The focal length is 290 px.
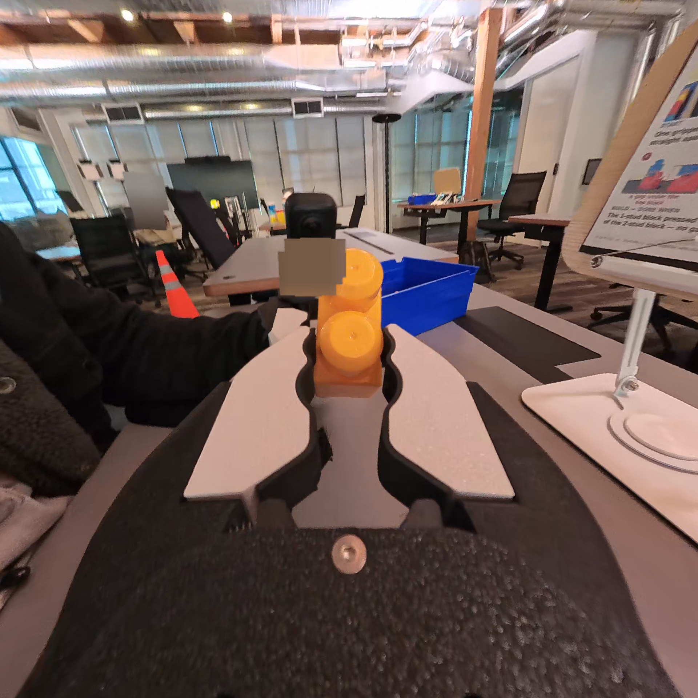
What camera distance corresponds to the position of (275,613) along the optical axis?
0.141 ft

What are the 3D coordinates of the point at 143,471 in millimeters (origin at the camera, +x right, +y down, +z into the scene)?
(-47, 28, 67)

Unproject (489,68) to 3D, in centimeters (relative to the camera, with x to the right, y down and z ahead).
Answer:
(170.9, -342.5, 357.2)

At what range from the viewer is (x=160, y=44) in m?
4.122

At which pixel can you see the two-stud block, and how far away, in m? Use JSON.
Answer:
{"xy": [349, 340], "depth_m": 0.115}

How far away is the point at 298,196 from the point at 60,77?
668.5 centimetres

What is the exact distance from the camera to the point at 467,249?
10.570 ft

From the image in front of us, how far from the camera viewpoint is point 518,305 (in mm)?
669

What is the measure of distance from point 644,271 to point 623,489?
191 millimetres

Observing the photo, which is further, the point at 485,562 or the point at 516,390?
the point at 516,390

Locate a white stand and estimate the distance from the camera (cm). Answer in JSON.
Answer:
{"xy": [605, 408], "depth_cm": 34.0}

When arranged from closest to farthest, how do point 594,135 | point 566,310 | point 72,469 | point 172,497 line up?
1. point 172,497
2. point 72,469
3. point 566,310
4. point 594,135

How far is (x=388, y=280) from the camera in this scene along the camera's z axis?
2.379ft

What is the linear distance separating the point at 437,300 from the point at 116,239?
3503mm

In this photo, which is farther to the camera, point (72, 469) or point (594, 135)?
point (594, 135)

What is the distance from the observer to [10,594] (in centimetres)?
21.6

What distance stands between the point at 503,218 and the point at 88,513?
180.39 inches

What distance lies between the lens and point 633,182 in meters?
0.289

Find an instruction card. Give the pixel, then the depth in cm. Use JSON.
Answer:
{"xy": [642, 189], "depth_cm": 28.2}

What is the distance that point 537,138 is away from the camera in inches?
180.16
